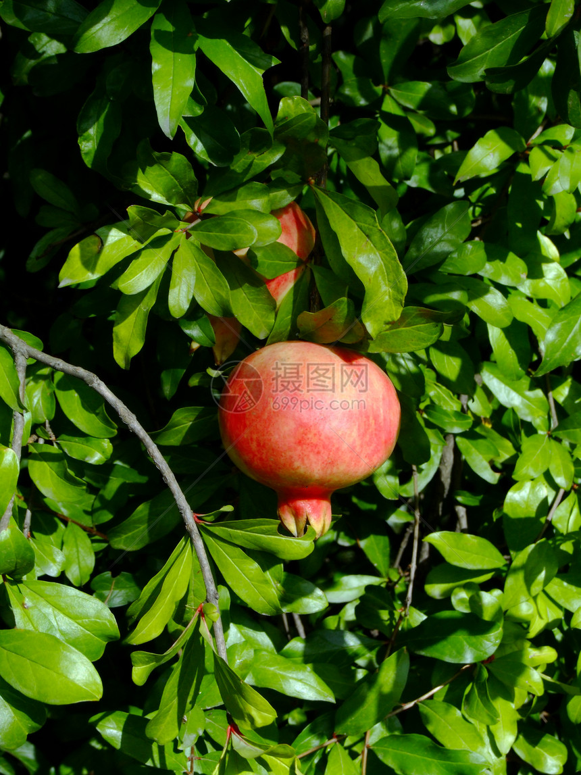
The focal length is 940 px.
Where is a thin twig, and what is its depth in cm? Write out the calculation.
Position in the image: (416, 543)
Opposite edges: (407, 615), (416, 467)
Size in the image = sqrt((416 - 407)^2 + (615 - 467)^2) = 148 px
Physical size: about 8.9 cm
Distance = focal length * physical size / size in the image = 940 * 8.9 / 148 = 56.5 cm
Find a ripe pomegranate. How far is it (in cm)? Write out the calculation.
Position in the image: (308, 423)
Opposite edges: (302, 342), (317, 536)
Size in the image = sqrt((317 - 302)^2 + (536 - 342)^2) = 195 px
Physical size: about 9.0 cm
Distance = focal length * physical size / size in the image = 940 * 9.0 / 195 = 43.4 cm
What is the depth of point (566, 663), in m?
0.615
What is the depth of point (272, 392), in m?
0.434
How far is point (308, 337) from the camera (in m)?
0.460
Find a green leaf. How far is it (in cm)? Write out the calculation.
Position in the image: (367, 258)
Opposite edges: (330, 191), (394, 320)
Size in the image = sqrt((394 - 330)^2 + (320 - 191)^2) = 144 px
Physical size: about 6.6 cm
Distance = focal length * physical size / size in the image = 940 * 6.6 / 144 = 43.1 cm
